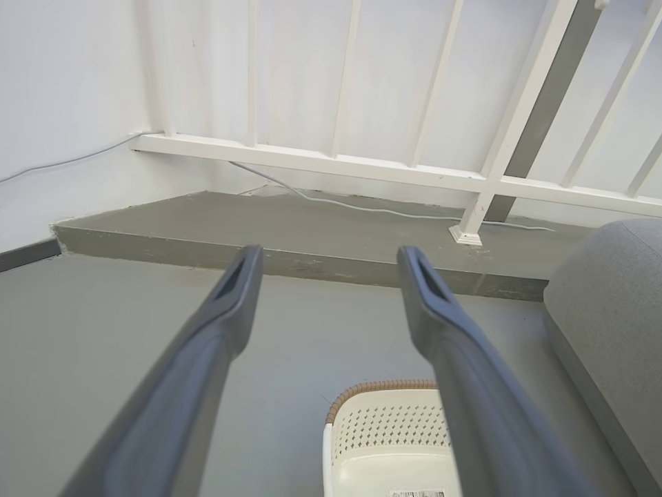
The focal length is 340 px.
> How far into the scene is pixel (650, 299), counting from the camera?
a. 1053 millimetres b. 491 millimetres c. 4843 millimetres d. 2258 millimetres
b
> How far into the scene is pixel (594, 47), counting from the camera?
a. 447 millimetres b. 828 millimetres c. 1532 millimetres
b
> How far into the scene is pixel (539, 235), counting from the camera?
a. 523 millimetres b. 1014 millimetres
b
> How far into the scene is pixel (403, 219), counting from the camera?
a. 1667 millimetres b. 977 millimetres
b
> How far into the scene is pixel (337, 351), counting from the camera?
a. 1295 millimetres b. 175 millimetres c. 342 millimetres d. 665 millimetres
d
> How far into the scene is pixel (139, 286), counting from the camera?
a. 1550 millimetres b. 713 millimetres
b
